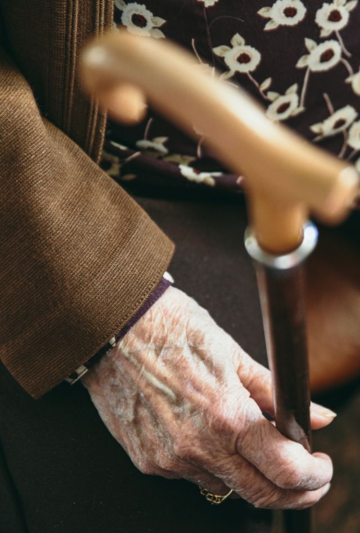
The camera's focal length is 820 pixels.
the gold ring near (214, 496) distance to camera: 48.1 centimetres
